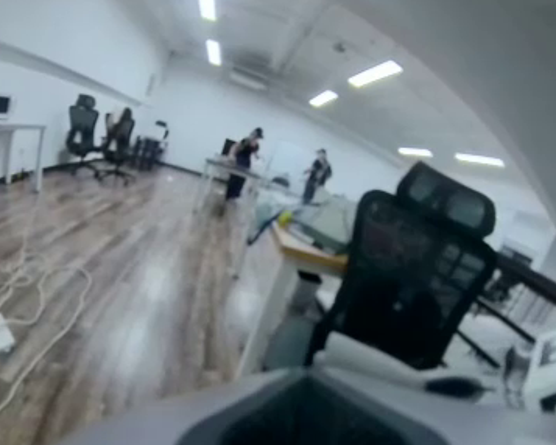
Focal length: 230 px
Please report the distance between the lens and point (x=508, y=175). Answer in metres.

3.7 m.

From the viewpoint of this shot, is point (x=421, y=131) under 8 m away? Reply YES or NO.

YES

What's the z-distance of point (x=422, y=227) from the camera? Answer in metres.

About 0.6 m.

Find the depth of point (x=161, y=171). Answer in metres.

The camera is 5.4 m from point (x=161, y=171).

